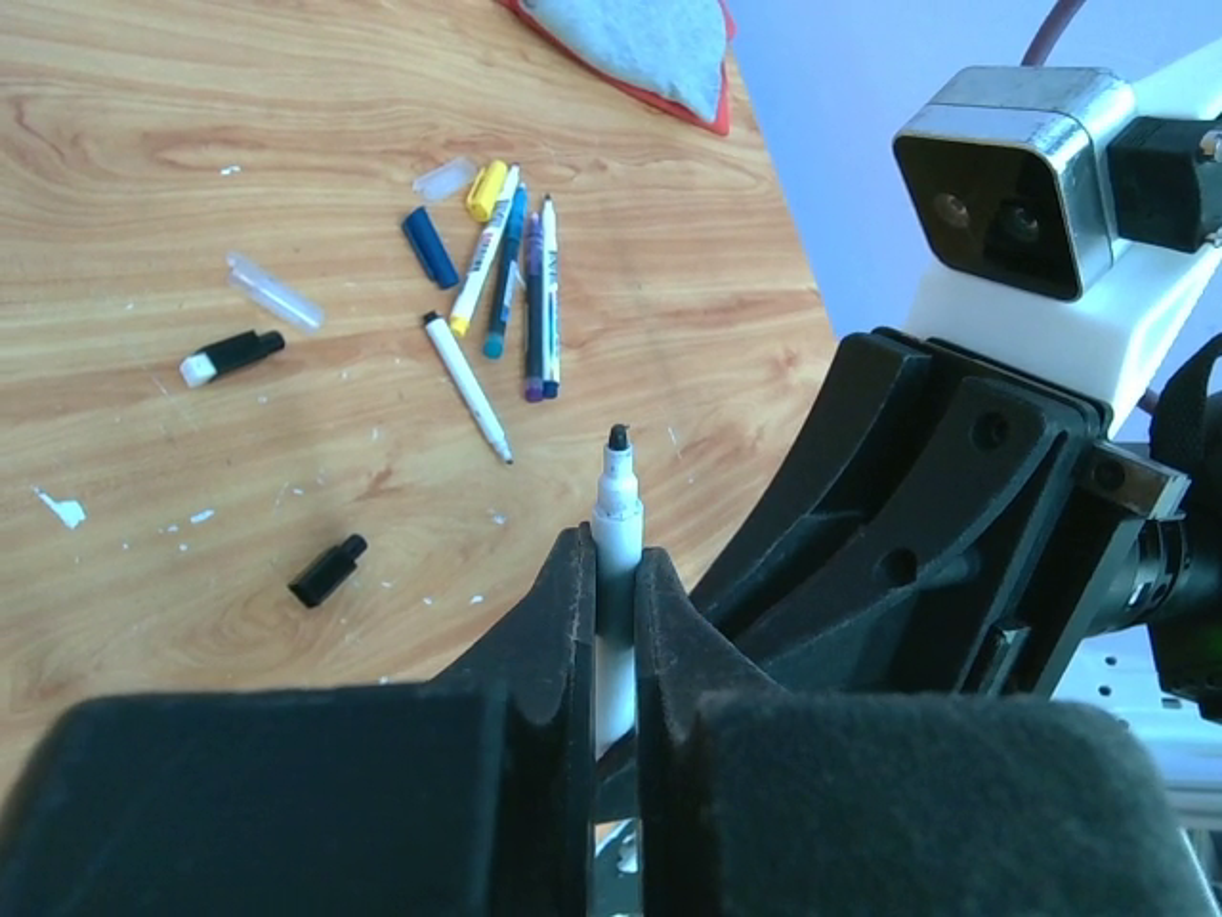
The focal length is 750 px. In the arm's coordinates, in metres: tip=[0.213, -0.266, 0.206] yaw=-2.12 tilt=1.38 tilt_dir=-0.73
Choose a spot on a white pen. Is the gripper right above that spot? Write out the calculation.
White pen: at (613, 503)
Spot straight below the gripper: (252, 663)
Gap right in the image ≈ -0.019 m (measured in the arm's xy plane; from this camera angle, the point appears right of the landing spot)
Gap up in the image ≈ 0.001 m
Image right, in the arm's axes = (cos(yaw), sin(yaw)) = (cos(-2.12), sin(-2.12)) = (-0.522, -0.853)
Image up, in the arm's axes = (-sin(yaw), cos(yaw)) = (0.853, -0.522)
Move = gap right × image right + gap up × image up = -0.019 × (-0.522, -0.853) + 0.001 × (0.853, -0.522) = (0.011, 0.016) m
New position = tip + move = (0.213, -0.266) + (0.011, 0.016) = (0.224, -0.250) m
Distance to move = √(0.011² + 0.016²) = 0.019 m
Lined up (within 0.02 m)? 0.019 < 0.02, so yes
